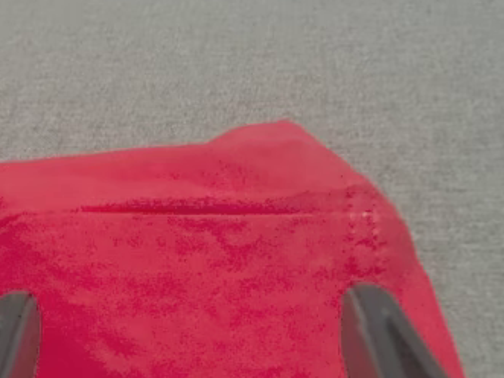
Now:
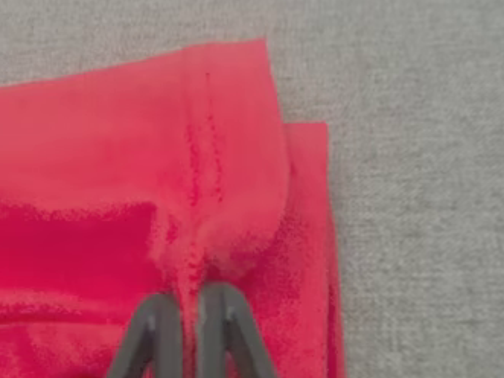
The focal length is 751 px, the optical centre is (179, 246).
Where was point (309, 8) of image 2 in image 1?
[466, 120]
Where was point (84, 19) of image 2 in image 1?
[225, 123]
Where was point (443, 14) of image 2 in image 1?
out of view
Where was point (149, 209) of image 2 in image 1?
hidden
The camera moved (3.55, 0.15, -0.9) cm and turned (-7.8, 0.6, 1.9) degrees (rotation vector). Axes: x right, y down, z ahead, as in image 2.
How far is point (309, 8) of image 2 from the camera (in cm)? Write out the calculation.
Match in image 1: (466, 120)
Lens distortion: small
Without the rotation = (466, 120) rotated by (7.8, -0.6, -1.9) degrees = (460, 3)
Parallax in x = 460 - 309 = 151 px
Pixels from centre = 460 - 179 = 281 px
Depth = (focal length · move right - pixels from centre · move ahead) / parallax = (751 · 3.55 - 281 · (-0.9)) / 151 = (2666.05 - (-252.9)) / 151 = 2918.95 / 151 = 19.3 cm
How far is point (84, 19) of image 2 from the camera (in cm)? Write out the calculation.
Match in image 1: (225, 123)
Lens distortion: small
Without the rotation = (225, 123) rotated by (7.8, -0.6, -1.9) degrees = (213, 14)
Parallax in x = 213 - 84 = 129 px
Pixels from centre = 213 - 179 = 34 px
Depth = (focal length · move right - pixels from centre · move ahead) / parallax = (751 · 3.55 - 34 · (-0.9)) / 129 = (2666.05 - (-30.6)) / 129 = 2696.65 / 129 = 20.9 cm
